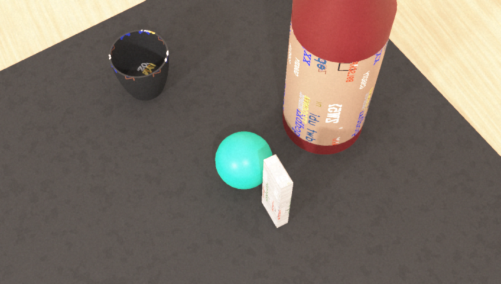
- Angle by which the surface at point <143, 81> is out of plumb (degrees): 3°
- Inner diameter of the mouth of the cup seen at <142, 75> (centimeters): 4.3 cm
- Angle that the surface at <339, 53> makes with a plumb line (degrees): 0°
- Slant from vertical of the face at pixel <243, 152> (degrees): 79°
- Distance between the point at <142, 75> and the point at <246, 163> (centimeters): 13.3 cm
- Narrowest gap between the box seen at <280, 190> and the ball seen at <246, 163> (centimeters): 0.7 cm
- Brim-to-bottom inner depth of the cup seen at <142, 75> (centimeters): 3.6 cm
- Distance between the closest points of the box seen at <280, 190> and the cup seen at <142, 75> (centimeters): 11.9 cm
